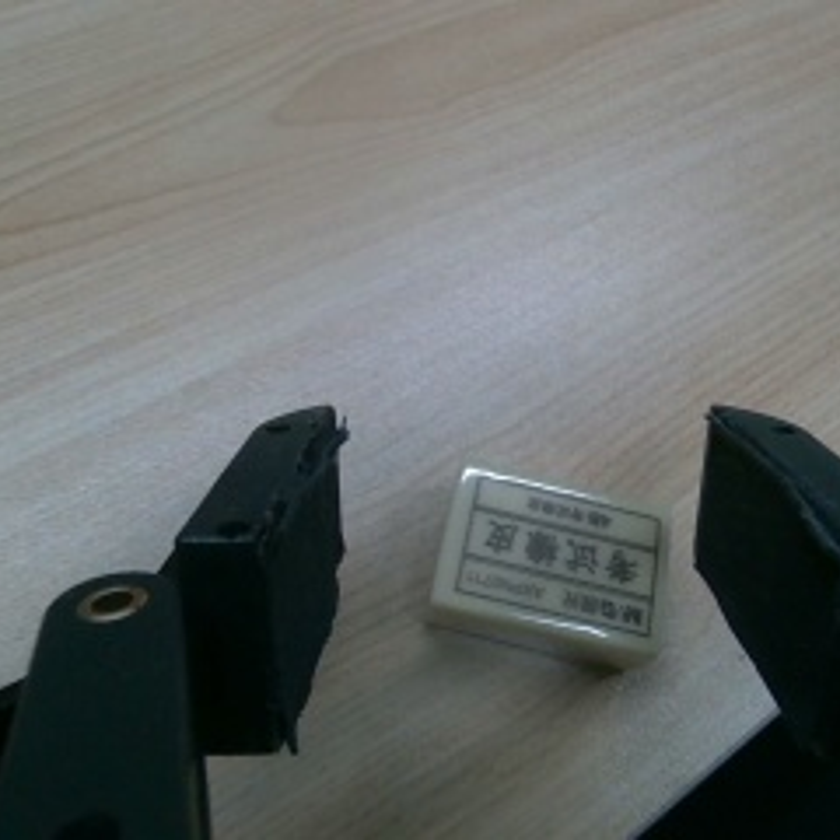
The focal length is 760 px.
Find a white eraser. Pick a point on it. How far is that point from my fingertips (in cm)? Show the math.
Where the fingertips would meet: at (513, 470), depth ≈ 11.4 cm
White eraser: at (547, 582), depth ≈ 10.9 cm
Forward = object depth − fingertip depth = 10.9 − 11.4 = -0.5 cm
Right of the fingertips ≈ 0.5 cm
Down from the fingertips ≈ 1.6 cm
Total distance = √(forward² + right² + down²) = √((-0.5)² + 0.5² + 1.6²) = 1.7 cm
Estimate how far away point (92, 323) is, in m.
0.129
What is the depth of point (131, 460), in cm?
12.0
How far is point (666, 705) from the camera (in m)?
0.113
